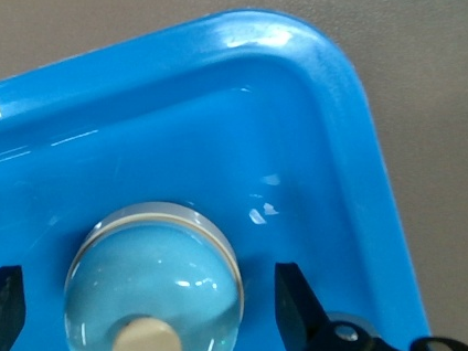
Measured from the fingertips, the bell is 37 mm away.
